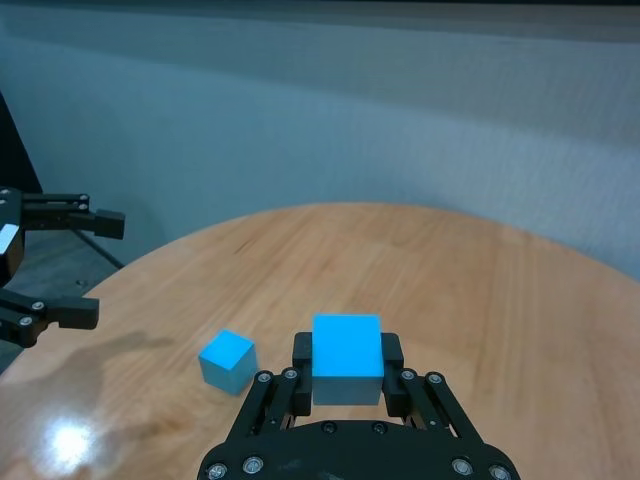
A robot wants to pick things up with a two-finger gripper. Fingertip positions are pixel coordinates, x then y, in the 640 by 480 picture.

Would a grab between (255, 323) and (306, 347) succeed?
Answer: No

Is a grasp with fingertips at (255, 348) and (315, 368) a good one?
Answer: No

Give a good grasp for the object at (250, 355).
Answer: [[192, 353], [282, 368]]

